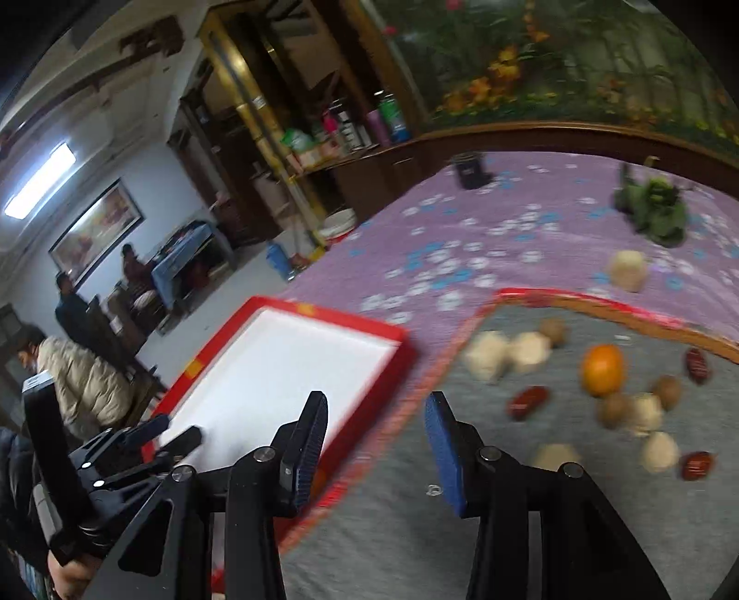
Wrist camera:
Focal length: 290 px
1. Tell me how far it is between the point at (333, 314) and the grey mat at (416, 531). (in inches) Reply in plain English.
From the point at (333, 314) to the grey mat at (416, 531) it is 8 inches.
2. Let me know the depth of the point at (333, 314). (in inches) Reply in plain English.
The point at (333, 314) has a depth from the camera of 11 inches.
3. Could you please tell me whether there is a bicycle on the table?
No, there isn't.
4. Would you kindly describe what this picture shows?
A black two-fingered gripper is held over a table with a purple floral cloth, a grey mat scattered with small food-like items and a red-rimmed white box, while people sit in the room behind.
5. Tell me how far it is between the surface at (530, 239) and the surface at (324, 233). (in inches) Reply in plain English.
In the real scene, the surface at (530, 239) and the surface at (324, 233) are separated by 75 inches, point to point.
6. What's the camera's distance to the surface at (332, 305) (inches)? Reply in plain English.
The surface at (332, 305) sits 14 inches from the camera.
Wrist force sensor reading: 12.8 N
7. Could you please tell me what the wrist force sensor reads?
The wrist force sensor reads 12.8 N.
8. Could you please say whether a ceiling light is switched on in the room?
Yes, it is on.
